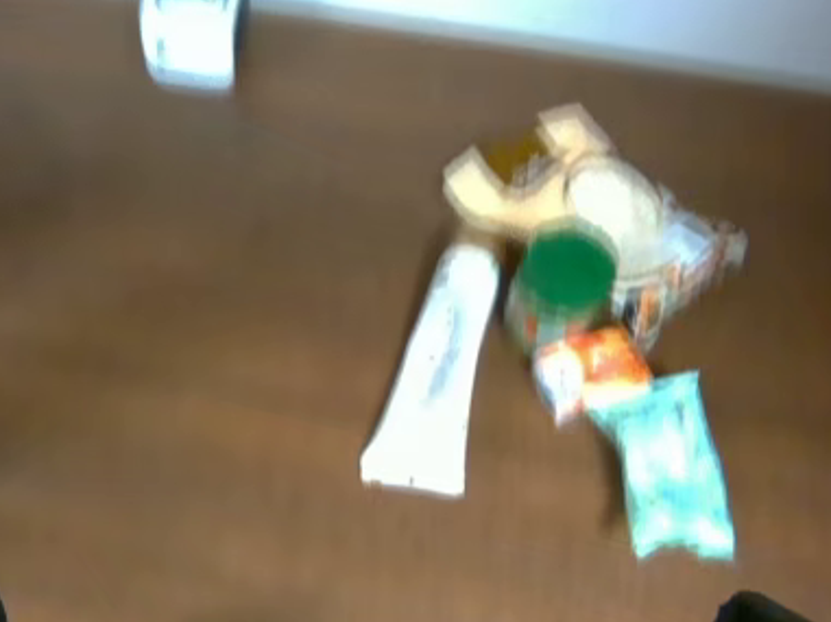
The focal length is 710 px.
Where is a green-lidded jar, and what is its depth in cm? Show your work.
Location: (563, 278)
Edge pixels: (541, 346), (583, 229)
Apparent span = √((583 - 541)² + (346 - 229)²) = 124 px
Physical span ≈ 9.1 cm
Depth = focal length × physical span / apparent span = 710 × 9.1 / 124 = 52.1 cm
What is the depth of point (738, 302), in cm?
60.5
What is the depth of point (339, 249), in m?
0.617
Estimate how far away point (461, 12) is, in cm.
74.1
